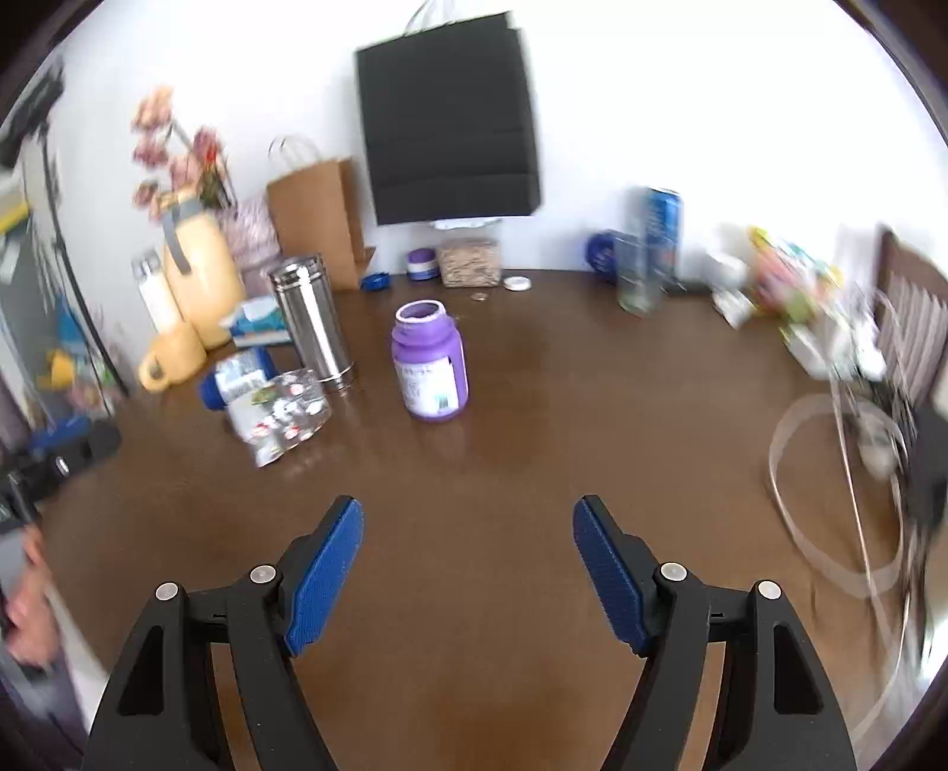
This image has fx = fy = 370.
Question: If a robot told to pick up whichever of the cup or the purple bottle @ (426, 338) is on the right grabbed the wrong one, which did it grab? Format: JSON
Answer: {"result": "the cup"}

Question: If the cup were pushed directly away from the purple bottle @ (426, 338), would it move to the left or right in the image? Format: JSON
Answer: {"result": "left"}

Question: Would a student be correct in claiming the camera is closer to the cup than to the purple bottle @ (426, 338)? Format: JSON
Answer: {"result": "no"}

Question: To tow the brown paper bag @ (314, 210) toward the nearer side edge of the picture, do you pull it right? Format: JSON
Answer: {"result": "no"}

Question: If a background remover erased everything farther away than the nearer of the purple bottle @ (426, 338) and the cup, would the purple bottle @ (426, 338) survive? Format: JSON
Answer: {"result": "yes"}

